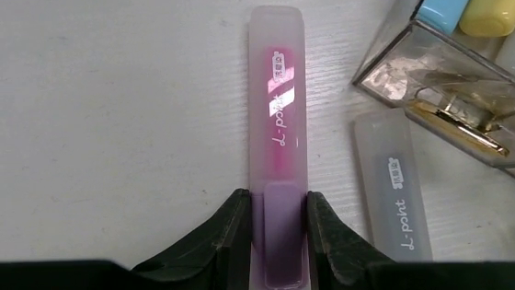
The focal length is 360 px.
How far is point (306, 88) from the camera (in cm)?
16.2
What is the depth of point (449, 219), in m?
0.165
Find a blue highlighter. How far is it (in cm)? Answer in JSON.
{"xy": [442, 6], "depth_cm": 14.8}
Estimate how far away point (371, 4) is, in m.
0.168
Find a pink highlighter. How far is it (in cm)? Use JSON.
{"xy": [279, 179], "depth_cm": 14.9}
